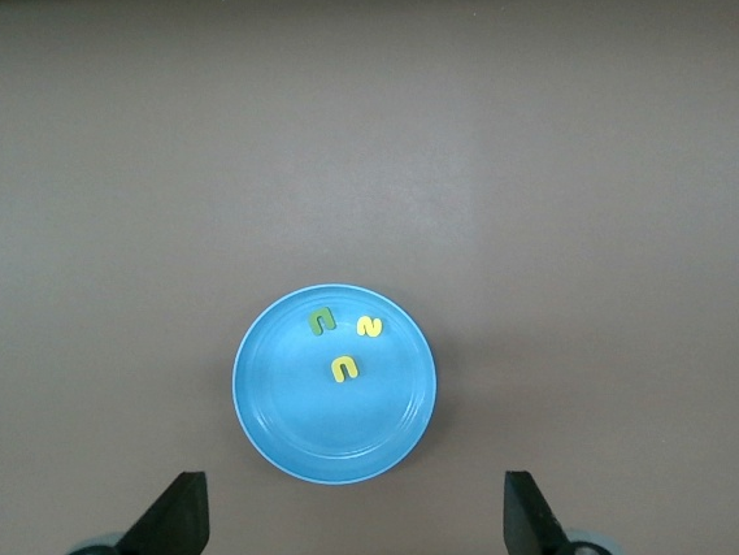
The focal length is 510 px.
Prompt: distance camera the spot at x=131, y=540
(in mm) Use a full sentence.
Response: The spot at x=131, y=540 appears at a camera distance of 116 mm.

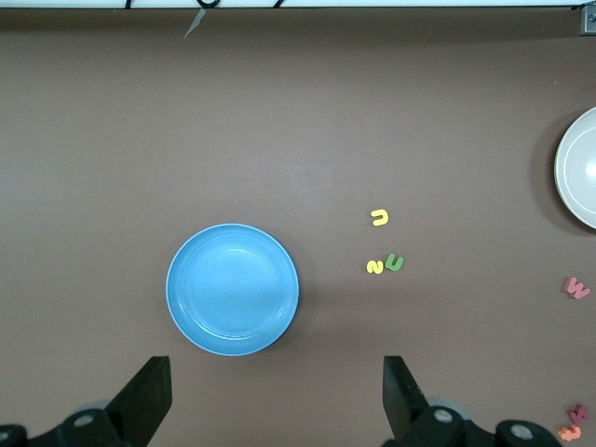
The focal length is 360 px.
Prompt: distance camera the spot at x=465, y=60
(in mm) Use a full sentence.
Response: The spot at x=465, y=60 appears at a camera distance of 553 mm.

